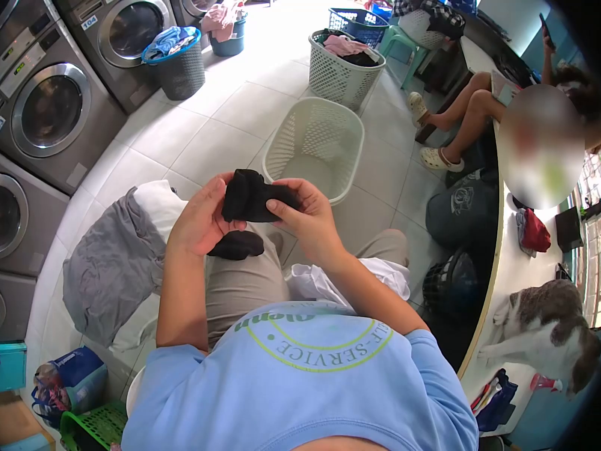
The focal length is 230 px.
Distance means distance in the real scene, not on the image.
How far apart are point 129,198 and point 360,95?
1.235 m

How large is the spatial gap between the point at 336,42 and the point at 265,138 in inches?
26.98

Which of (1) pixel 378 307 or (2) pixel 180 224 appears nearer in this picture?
(2) pixel 180 224

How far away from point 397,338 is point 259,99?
135.5 centimetres

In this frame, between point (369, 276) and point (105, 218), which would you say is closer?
point (369, 276)

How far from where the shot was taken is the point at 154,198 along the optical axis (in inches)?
22.78

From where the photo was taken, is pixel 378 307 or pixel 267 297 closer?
pixel 378 307

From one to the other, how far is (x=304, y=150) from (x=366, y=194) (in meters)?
0.409

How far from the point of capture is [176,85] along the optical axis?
102.5cm

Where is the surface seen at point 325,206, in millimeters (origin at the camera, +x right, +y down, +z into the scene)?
(36, -27, 330)

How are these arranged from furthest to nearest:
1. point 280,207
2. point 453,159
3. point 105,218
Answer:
1. point 453,159
2. point 105,218
3. point 280,207

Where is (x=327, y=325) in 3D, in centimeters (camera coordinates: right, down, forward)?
(3.8, 13.0, 27.9)

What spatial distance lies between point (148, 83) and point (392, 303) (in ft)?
5.545

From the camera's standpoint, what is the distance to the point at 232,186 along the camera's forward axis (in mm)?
302

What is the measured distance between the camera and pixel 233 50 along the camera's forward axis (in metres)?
1.262

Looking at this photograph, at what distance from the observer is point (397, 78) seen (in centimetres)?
149.6

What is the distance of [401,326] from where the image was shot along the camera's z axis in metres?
0.324

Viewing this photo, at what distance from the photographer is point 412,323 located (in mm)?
327

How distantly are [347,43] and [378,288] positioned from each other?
1.167 meters

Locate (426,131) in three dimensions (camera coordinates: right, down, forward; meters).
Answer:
(0.822, -0.590, 1.229)

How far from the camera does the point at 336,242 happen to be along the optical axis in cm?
31.6

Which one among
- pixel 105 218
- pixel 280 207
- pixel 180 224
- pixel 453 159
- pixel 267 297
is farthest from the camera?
pixel 453 159

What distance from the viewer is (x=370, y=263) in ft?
1.734
